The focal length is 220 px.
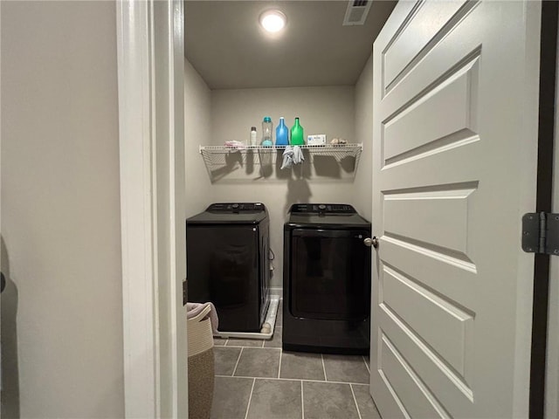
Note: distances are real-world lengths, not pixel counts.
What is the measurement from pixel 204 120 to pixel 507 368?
8.76ft

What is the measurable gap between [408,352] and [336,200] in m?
1.73

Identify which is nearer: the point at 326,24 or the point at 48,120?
the point at 48,120

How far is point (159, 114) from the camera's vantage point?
47 centimetres

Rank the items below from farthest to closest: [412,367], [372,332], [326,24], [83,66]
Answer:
1. [326,24]
2. [372,332]
3. [412,367]
4. [83,66]

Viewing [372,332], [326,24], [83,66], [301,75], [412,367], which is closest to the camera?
[83,66]

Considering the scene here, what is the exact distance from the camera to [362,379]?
4.75 ft

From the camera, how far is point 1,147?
0.52m

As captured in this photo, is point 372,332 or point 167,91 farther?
point 372,332

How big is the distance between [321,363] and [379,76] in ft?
6.31

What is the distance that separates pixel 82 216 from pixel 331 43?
2056mm

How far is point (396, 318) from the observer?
1.03 metres

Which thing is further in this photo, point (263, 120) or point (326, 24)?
point (263, 120)

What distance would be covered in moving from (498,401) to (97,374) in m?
0.99

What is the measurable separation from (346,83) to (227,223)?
1.99 m

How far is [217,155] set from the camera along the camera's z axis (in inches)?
98.4

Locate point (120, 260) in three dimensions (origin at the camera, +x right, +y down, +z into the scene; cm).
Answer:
(-35, 11, 47)

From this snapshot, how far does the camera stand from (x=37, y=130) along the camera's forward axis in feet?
1.64

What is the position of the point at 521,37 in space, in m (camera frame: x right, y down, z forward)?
(0.56, -0.40, 0.50)

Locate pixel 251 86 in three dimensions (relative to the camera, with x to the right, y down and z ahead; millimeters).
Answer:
(-322, -1394, 2465)

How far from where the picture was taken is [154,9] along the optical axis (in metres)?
0.45

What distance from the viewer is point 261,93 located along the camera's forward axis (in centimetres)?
249

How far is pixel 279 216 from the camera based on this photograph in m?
2.54
